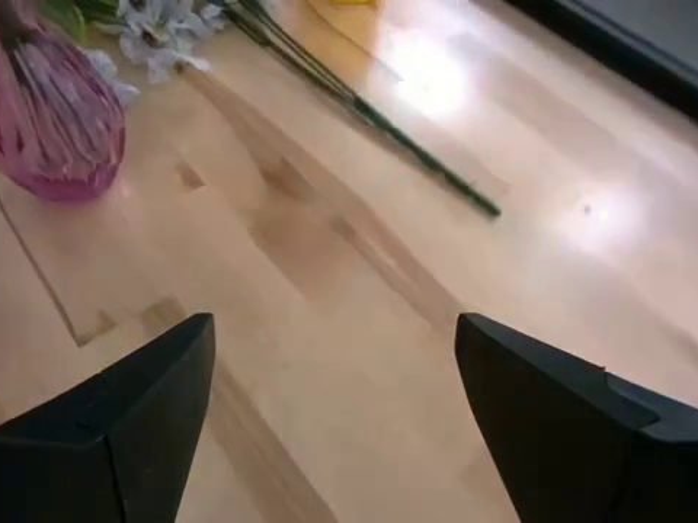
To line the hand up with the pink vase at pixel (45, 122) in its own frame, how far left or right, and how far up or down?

11.0 cm to the left and 4.1 cm up

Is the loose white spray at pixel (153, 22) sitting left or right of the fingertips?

left

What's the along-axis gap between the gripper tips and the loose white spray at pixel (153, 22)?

20.6 cm

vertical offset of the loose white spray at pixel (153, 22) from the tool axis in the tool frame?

8.7 cm up

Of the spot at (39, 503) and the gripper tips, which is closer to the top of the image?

the gripper tips

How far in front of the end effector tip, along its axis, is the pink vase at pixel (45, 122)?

9.1 cm

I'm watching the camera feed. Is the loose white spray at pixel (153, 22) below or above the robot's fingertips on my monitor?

above

